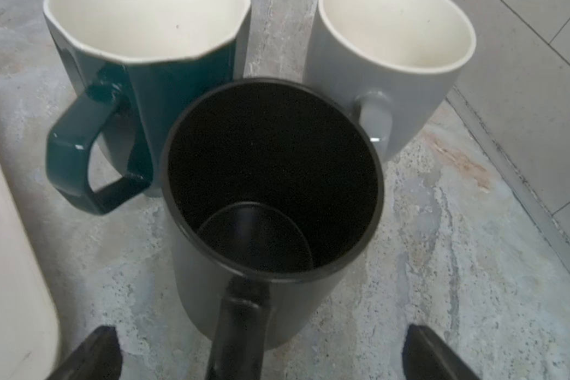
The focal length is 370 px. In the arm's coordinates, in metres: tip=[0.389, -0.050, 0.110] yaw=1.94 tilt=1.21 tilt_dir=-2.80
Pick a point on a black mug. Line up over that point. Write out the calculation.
Black mug: pixel (272, 172)
Where the gripper would land: (247, 368)
Gap right in the image ≈ 0.014 m
Gap up in the image ≈ 0.095 m
Image right, in the arm's axes = (cos(yaw), sin(yaw)) = (cos(1.94), sin(1.94)) = (-0.361, 0.933)
Image up, in the arm's axes = (-sin(yaw), cos(yaw)) = (-0.933, -0.361)
Move = gap right · image right + gap up · image up = 0.014 · (-0.361, 0.933) + 0.095 · (-0.933, -0.361) = (-0.094, -0.021) m
Goal = tip + move = (0.389, -0.050) + (-0.094, -0.021) = (0.295, -0.071) m
Length of the move = √((-0.094)² + (-0.021)²) = 0.096 m
Lined up before moving (within 0.02 m)? 0.096 ≥ 0.02, so no
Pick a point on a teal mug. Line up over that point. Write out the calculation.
Teal mug: pixel (148, 9)
Where the gripper would land: (247, 368)
Gap right in the image ≈ -0.051 m
Gap up in the image ≈ 0.132 m
Image right, in the arm's axes = (cos(yaw), sin(yaw)) = (cos(1.94), sin(1.94)) = (-0.361, 0.933)
Image up, in the arm's axes = (-sin(yaw), cos(yaw)) = (-0.933, -0.361)
Move = gap right · image right + gap up · image up = -0.051 · (-0.361, 0.933) + 0.132 · (-0.933, -0.361) = (-0.105, -0.095) m
Goal = tip + move = (0.389, -0.050) + (-0.105, -0.095) = (0.284, -0.145) m
Length of the move = √((-0.105)² + (-0.095)²) = 0.142 m
Lined up before moving (within 0.02 m)? 0.142 ≥ 0.02, so no
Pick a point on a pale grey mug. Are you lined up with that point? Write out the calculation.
Pale grey mug: pixel (392, 45)
Where the gripper would land: (247, 368)
Gap right in the image ≈ 0.089 m
Gap up in the image ≈ 0.168 m
Image right, in the arm's axes = (cos(yaw), sin(yaw)) = (cos(1.94), sin(1.94)) = (-0.361, 0.933)
Image up, in the arm's axes = (-sin(yaw), cos(yaw)) = (-0.933, -0.361)
Move = gap right · image right + gap up · image up = 0.089 · (-0.361, 0.933) + 0.168 · (-0.933, -0.361) = (-0.189, 0.022) m
Goal = tip + move = (0.389, -0.050) + (-0.189, 0.022) = (0.200, -0.028) m
Length of the move = √((-0.189)² + 0.022²) = 0.190 m
Lined up (within 0.02 m)? 0.190 ≥ 0.02, so no
